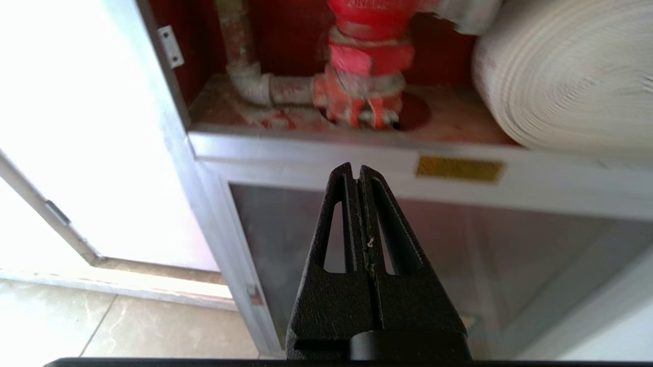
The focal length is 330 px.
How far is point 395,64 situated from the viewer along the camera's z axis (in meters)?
0.34

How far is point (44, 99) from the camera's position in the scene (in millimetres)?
657

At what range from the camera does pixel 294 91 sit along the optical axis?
1.314 feet

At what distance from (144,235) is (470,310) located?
2.918 feet

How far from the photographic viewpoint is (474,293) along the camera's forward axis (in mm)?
553

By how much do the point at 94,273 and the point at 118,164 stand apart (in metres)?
0.61

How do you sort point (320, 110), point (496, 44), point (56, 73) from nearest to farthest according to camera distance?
point (496, 44), point (320, 110), point (56, 73)

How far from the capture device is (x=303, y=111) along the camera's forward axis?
1.414ft

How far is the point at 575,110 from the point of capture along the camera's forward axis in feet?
1.12

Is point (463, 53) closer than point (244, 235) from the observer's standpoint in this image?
Yes

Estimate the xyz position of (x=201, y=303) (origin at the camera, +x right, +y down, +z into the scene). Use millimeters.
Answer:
(-450, 425, 1174)

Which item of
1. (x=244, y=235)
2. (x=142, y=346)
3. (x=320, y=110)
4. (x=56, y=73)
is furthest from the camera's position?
(x=142, y=346)

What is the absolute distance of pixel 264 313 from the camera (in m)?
0.72

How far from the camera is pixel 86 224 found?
0.98 m

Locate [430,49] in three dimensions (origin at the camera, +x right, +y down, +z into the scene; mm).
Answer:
(135, -177, 434)

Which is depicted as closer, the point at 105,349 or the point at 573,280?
the point at 573,280

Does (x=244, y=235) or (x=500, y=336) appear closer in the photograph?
(x=244, y=235)

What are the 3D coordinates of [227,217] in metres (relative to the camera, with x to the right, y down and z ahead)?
(-0.145, 0.049, 0.482)

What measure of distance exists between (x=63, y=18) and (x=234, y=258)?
0.47m

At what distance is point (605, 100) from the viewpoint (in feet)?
1.09

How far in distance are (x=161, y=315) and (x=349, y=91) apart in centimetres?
116.0

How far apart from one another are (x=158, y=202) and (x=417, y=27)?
0.74 meters

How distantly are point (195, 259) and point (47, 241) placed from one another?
46.0cm
